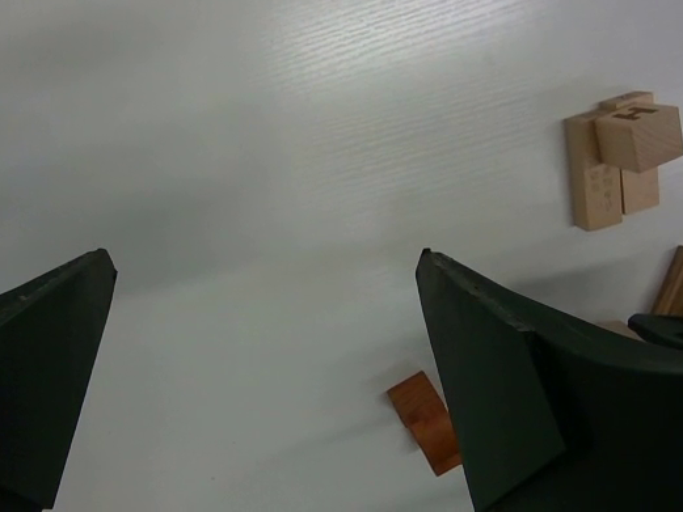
Prompt: Ignoring left-right and up-down, how far ahead of the fingers along the tool axis is the small tan wood block at (x=593, y=181), in metres? No need to be exact. Tell me briefly.
Response: Still 0.13 m.

Prompt: If I wanted my jaws lined up with the small tan wood block at (x=593, y=181), how far would I slide sideways, in metres? No need to be exact. Tell me briefly.
Response: 0.20 m right.

Prompt: How far away from the viewer does the tan cube at (x=640, y=135) sit, in metres? No need to be exact. Tell me briefly.
Response: Estimated at 0.28 m.

